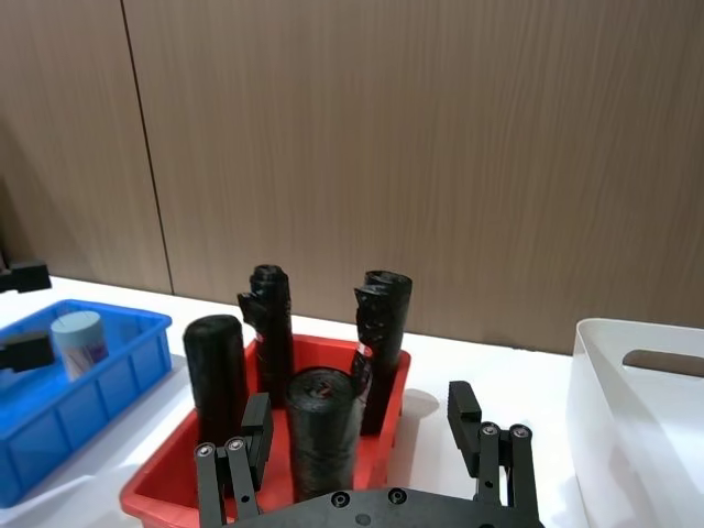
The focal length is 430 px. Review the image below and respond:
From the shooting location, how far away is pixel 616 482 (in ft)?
0.95

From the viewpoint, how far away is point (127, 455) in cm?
42.5

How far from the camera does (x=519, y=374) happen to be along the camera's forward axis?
546mm

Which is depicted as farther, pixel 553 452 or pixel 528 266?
pixel 528 266

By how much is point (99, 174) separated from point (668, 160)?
2.622 feet

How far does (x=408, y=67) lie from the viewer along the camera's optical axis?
0.51 meters

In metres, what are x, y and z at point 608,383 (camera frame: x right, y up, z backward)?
(0.274, -0.126, -0.455)

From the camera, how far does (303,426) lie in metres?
0.25

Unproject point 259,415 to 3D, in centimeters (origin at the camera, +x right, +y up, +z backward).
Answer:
(-3.1, -5.2, -14.8)

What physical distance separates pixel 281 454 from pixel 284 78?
0.45m

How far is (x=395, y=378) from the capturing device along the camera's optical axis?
1.417 ft

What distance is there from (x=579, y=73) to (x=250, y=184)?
43.9cm

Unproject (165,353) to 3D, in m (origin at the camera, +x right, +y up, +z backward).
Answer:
(-0.230, -0.111, -0.538)

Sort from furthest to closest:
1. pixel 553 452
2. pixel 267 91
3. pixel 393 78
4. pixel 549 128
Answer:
pixel 267 91, pixel 393 78, pixel 549 128, pixel 553 452

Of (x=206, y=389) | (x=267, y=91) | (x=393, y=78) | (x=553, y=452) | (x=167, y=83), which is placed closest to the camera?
(x=206, y=389)

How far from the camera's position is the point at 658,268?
1.666 ft

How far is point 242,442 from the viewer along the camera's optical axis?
13.9cm

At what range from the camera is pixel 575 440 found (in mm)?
401

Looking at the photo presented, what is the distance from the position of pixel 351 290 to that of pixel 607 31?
43.6 cm

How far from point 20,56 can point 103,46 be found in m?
0.16

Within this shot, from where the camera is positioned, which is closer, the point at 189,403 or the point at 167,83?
the point at 189,403

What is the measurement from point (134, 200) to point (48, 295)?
0.794 feet

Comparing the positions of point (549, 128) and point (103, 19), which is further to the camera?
point (103, 19)
